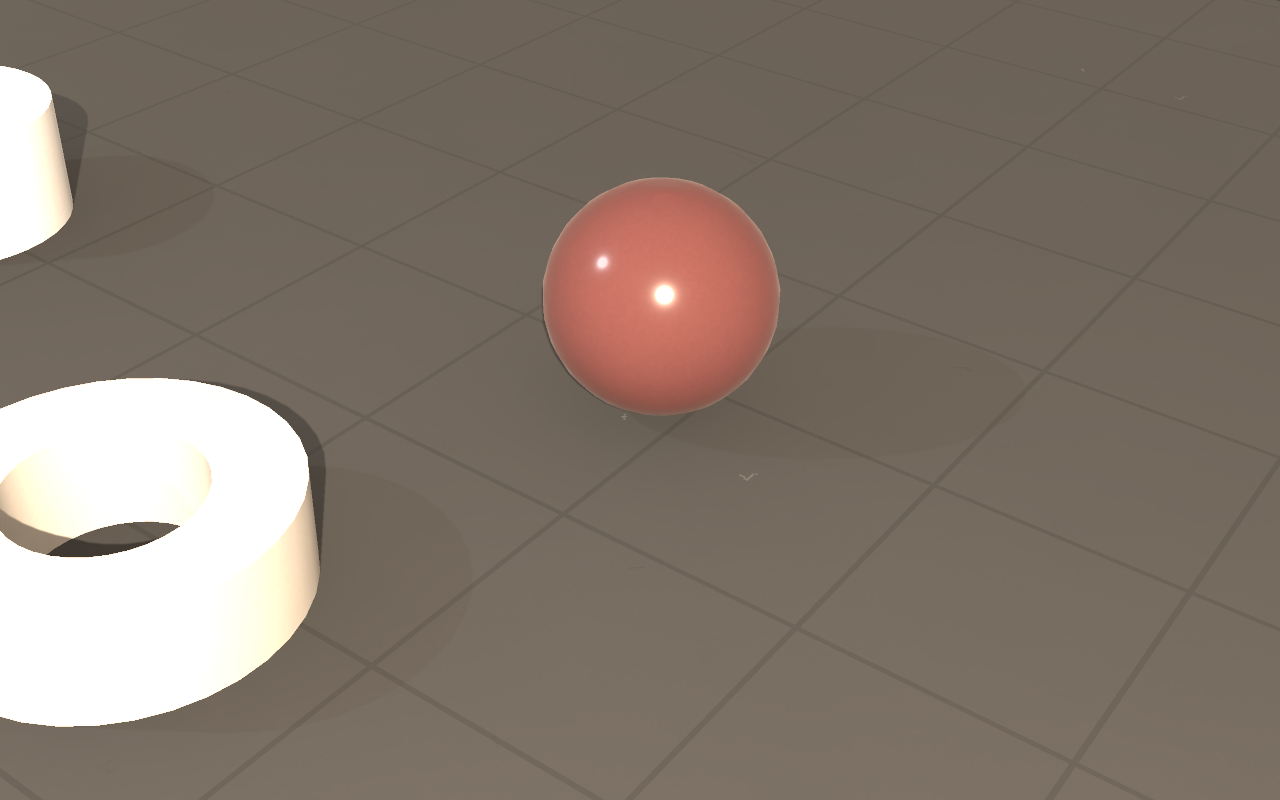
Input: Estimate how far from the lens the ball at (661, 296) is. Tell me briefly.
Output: Estimated at 26.6 cm.
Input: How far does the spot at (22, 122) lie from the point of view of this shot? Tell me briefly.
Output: Depth: 33.2 cm.
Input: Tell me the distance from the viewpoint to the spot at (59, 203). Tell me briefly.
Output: Approximately 34.6 cm.
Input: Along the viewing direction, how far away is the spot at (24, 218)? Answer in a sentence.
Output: It's roughly 33.7 cm from the lens.
